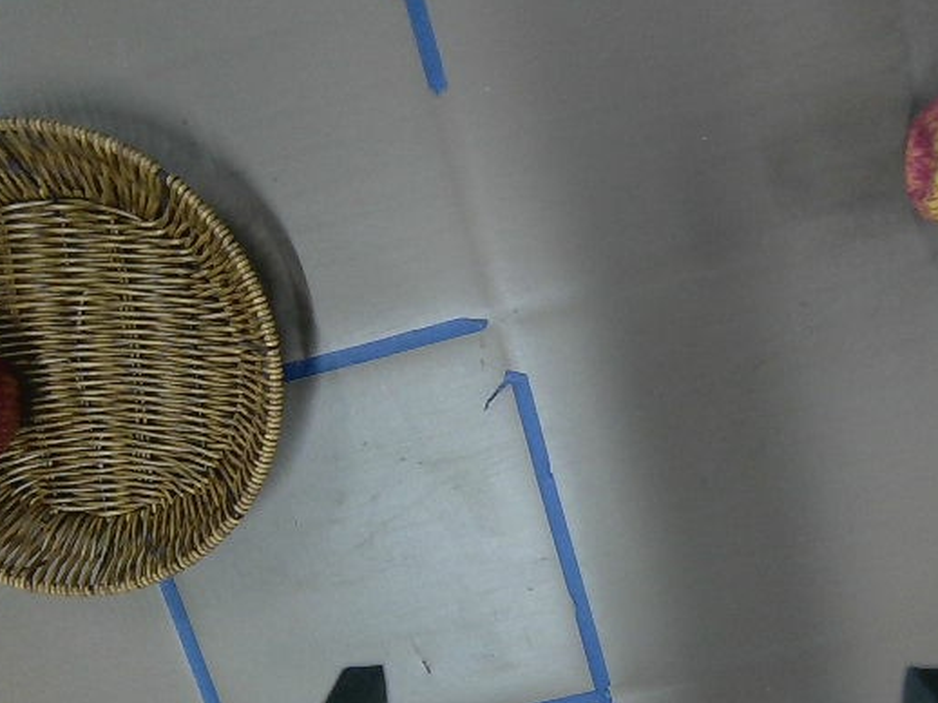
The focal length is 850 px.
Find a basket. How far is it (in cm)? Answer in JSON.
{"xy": [124, 301], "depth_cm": 45.7}
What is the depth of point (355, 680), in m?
0.132
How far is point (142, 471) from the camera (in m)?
0.479
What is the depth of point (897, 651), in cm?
49.9
